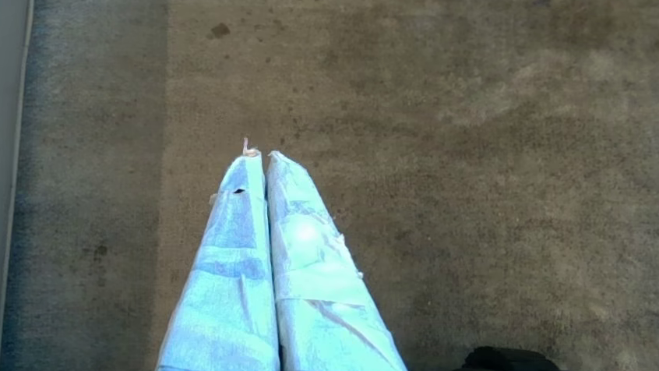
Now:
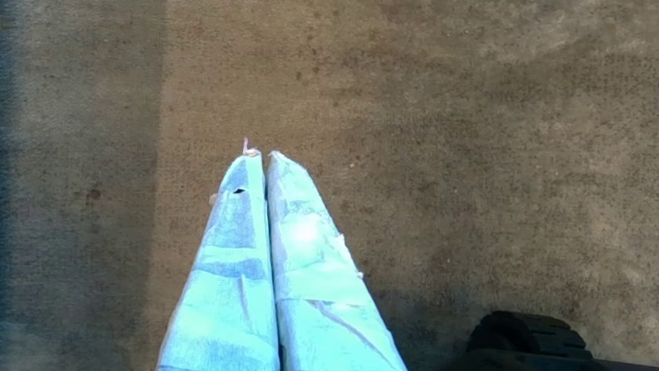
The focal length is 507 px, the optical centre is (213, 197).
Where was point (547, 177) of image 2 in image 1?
[509, 223]
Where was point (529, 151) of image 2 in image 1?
[490, 201]
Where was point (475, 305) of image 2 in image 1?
[459, 346]
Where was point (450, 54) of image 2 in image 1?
[412, 120]
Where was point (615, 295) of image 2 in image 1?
[588, 331]
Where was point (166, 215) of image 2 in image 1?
[167, 268]
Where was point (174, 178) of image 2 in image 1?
[174, 234]
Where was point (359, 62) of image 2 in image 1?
[334, 129]
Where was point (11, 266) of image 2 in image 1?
[22, 320]
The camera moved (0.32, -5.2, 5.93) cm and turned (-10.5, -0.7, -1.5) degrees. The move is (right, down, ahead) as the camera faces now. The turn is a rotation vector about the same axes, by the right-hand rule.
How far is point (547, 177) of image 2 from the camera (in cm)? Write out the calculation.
Same point in image 1: (509, 223)
Lens distortion: small
Corrected for the turn = (509, 223) rotated by (10.5, 0.7, 1.5) degrees = (520, 138)
Shift in y = 138 - 177 = -39 px
Pixels from centre = 138 - 197 = -59 px
Depth = (focal length × move down - pixels from centre × move ahead) / shift = (507 × (-5.2) - (-59) × 5.93) / (-39) = (-2636.4 - (-349.87)) / (-39) = -2286.53 / (-39) = 58.6 cm
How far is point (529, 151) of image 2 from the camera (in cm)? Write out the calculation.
Same point in image 1: (490, 201)
Lens distortion: small
Corrected for the turn = (490, 201) rotated by (10.5, 0.7, 1.5) degrees = (503, 114)
Shift in y = 114 - 151 = -37 px
Pixels from centre = 114 - 197 = -83 px
Depth = (focal length × move down - pixels from centre × move ahead) / shift = (507 × (-5.2) - (-83) × 5.93) / (-37) = (-2636.4 - (-492.19)) / (-37) = -2144.21 / (-37) = 58.0 cm
